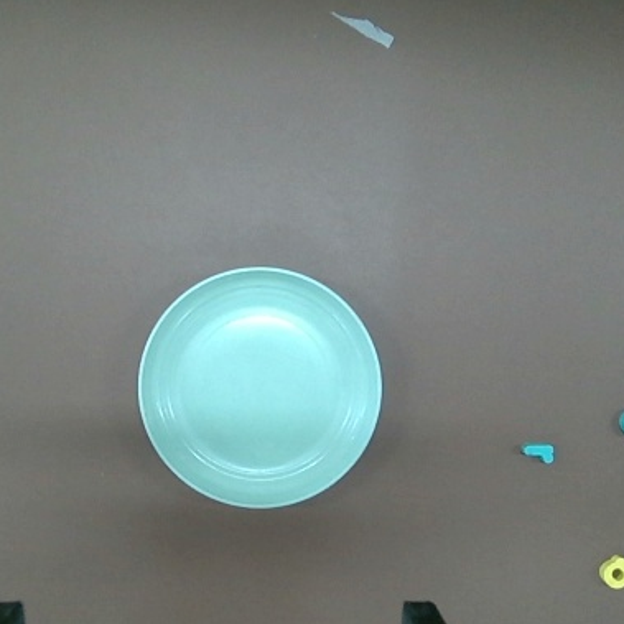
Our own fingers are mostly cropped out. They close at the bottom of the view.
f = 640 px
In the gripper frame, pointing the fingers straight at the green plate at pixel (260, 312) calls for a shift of 1.4 cm right and 8.1 cm up.
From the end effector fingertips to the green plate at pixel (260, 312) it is 38.5 cm.
